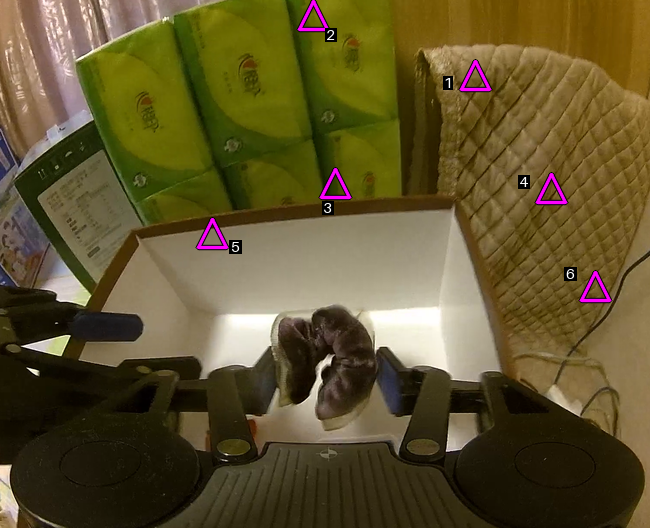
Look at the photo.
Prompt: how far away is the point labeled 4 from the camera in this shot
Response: Roughly 34.2 centimeters from the viewpoint.

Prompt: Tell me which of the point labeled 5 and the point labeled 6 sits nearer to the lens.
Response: The nearer one is the point labeled 5.

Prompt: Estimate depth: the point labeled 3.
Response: It's roughly 29.4 centimeters from the lens.

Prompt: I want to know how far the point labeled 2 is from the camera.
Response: The camera is 18.9 centimeters from the point labeled 2.

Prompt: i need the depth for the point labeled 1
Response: It's roughly 26.6 centimeters from the lens.

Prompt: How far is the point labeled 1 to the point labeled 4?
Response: About 18.6 centimeters apart.

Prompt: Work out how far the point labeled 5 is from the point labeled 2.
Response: The distance is about 18.3 centimeters.

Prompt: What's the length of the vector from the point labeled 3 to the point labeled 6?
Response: About 50.9 centimeters.

